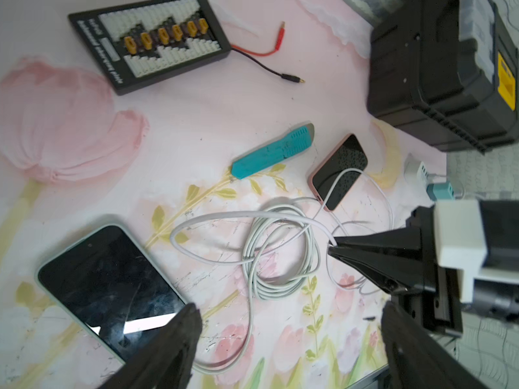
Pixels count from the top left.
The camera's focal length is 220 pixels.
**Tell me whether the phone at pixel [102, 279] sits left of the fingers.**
Yep.

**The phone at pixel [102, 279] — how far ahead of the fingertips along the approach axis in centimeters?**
Approx. 9.2cm.

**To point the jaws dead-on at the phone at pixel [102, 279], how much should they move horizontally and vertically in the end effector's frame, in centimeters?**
18.4cm left, then 8.2cm down.

